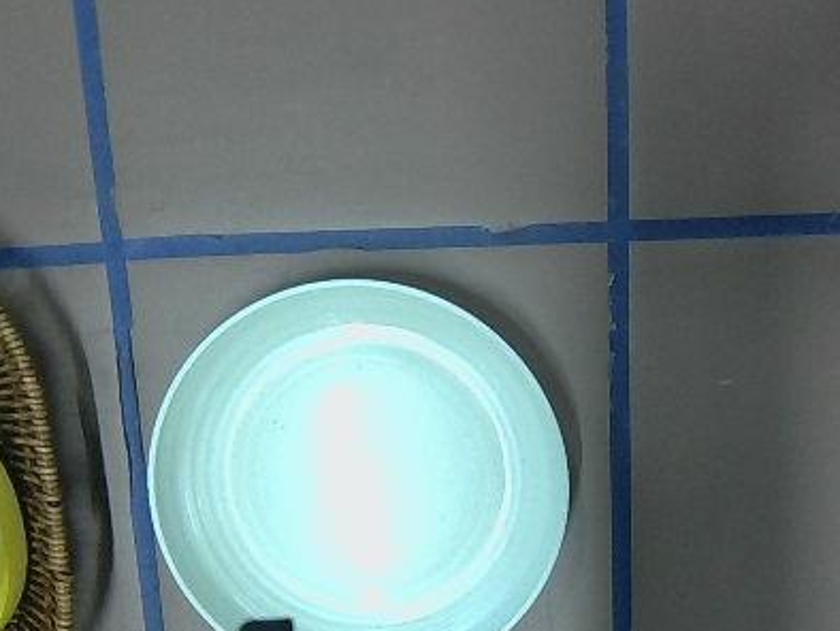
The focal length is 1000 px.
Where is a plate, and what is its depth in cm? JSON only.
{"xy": [361, 482], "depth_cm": 48.4}
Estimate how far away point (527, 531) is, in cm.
48.1
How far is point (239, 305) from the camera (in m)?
0.475
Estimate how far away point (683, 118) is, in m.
0.454
